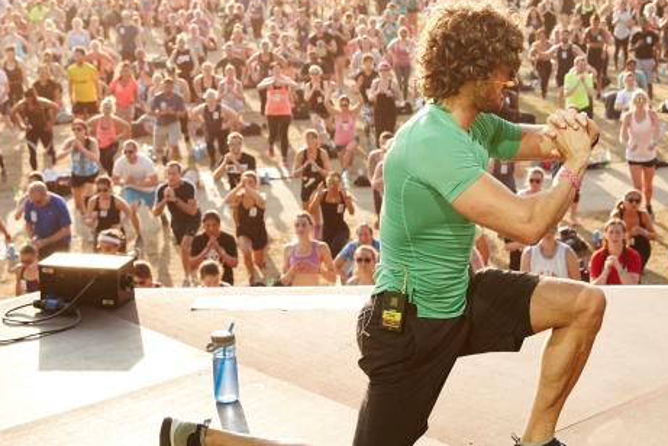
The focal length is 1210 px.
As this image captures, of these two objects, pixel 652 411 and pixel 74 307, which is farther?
pixel 74 307

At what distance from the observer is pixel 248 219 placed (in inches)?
420

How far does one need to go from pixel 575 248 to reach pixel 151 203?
4.62 m

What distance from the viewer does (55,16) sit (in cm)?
2701

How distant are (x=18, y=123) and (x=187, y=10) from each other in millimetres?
10778

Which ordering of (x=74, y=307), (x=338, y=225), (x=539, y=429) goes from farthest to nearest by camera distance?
(x=338, y=225) > (x=74, y=307) > (x=539, y=429)

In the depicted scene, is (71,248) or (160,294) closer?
(160,294)

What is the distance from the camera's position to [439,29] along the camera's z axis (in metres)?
3.43

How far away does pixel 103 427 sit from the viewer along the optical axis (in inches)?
192

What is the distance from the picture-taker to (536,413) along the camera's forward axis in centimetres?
391

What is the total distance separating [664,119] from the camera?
17331mm

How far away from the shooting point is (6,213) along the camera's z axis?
564 inches

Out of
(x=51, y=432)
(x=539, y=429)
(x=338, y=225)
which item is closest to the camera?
(x=539, y=429)

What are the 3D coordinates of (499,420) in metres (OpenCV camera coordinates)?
(0.64, 0.77, 4.68)

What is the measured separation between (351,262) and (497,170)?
10.8ft

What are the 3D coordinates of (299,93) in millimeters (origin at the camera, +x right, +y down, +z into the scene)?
(-502, -1898, 17840)

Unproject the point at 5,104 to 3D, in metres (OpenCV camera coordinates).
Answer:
(-4.43, -1.61, 16.91)

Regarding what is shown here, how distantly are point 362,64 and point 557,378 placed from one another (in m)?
13.7

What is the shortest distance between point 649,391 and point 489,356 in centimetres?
84

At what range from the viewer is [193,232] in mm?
11213

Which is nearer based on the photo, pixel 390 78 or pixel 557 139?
pixel 557 139

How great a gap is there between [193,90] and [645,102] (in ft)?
25.0

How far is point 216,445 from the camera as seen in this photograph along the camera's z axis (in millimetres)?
3928
